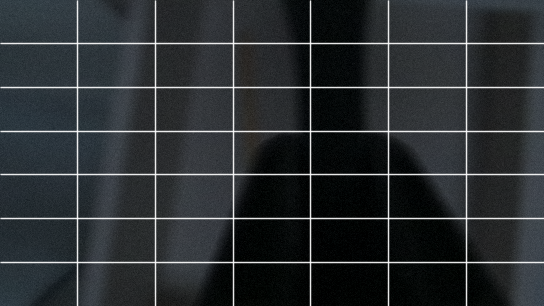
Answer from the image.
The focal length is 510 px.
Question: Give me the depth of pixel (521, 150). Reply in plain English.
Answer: 0.381 metres from the camera.

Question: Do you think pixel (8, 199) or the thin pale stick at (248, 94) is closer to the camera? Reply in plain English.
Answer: The thin pale stick at (248, 94), by the look of it.

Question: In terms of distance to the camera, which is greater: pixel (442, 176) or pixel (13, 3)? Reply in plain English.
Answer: I think pixel (442, 176).

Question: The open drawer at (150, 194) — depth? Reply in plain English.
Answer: The open drawer at (150, 194) sits about 0.499 metres away.

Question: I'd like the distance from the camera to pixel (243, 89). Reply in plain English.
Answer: The camera is 0.576 metres from pixel (243, 89).

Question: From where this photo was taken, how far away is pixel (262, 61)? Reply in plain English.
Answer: About 0.577 metres.

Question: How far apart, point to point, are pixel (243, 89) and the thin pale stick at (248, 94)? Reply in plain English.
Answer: I get 0.008 metres.

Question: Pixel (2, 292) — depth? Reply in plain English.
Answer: Pixel (2, 292) sits about 1.021 metres away.

